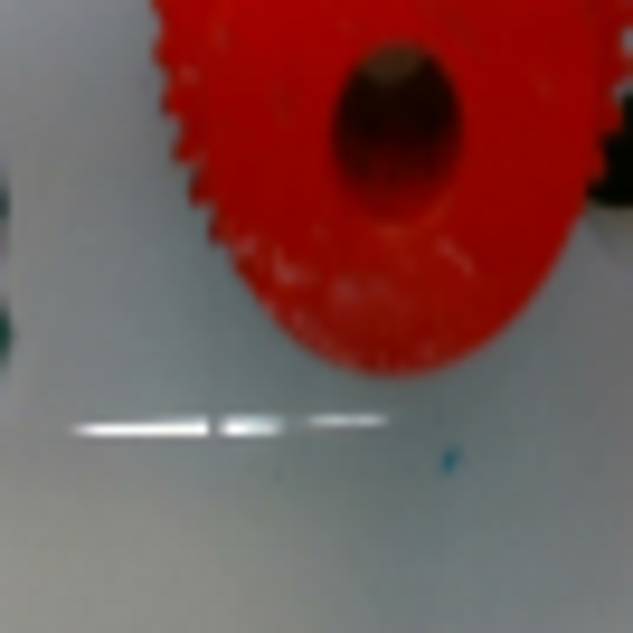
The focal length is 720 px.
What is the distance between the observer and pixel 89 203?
0.980 ft

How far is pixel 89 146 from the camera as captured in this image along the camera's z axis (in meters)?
0.292

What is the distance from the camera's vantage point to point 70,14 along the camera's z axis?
27.3 cm

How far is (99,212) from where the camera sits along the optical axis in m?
0.299

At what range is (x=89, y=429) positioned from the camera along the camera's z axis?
32.7cm

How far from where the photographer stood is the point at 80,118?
0.946 ft

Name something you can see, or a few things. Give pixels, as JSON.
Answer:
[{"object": "red gear", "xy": [401, 155]}]

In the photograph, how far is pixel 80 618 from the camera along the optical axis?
358 millimetres
